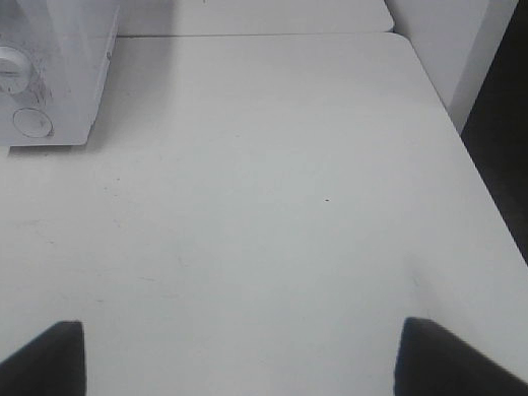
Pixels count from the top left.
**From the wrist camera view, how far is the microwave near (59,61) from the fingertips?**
40 centimetres, roughly.

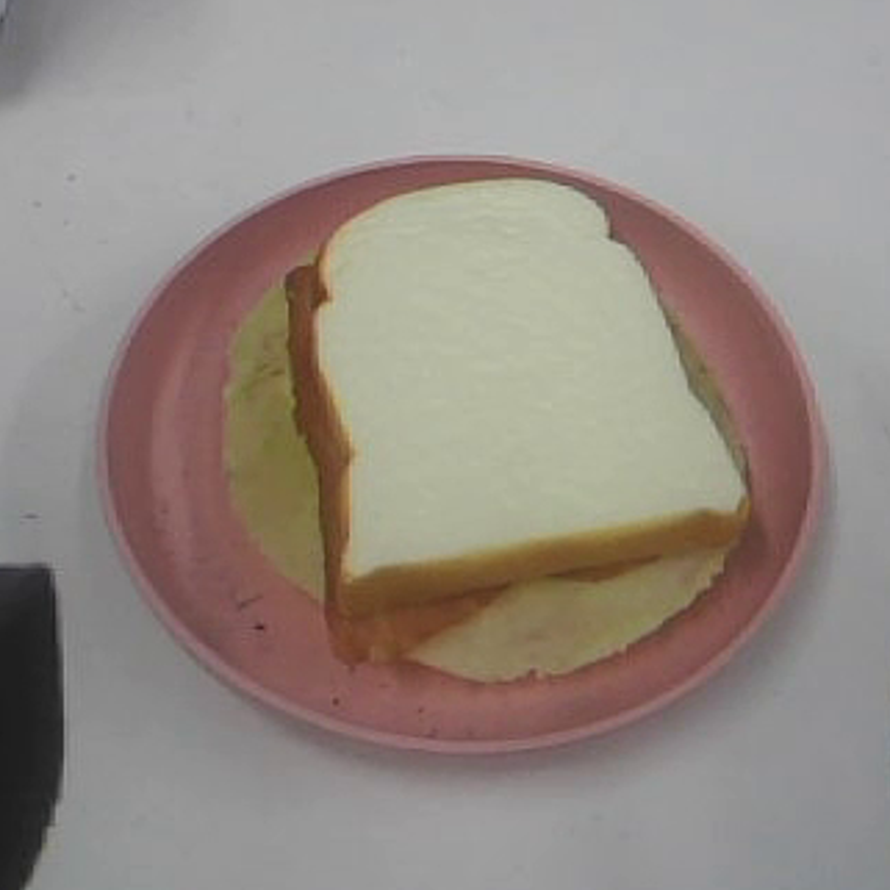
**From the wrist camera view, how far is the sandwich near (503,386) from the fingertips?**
26 centimetres, roughly.

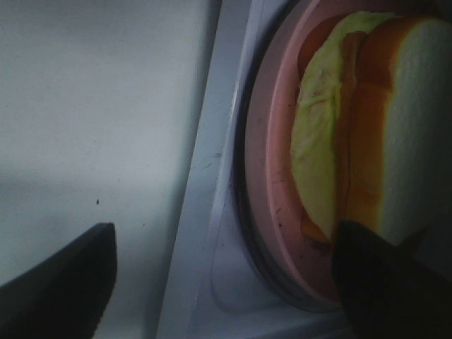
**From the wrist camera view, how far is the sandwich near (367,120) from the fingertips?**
11 centimetres, roughly.

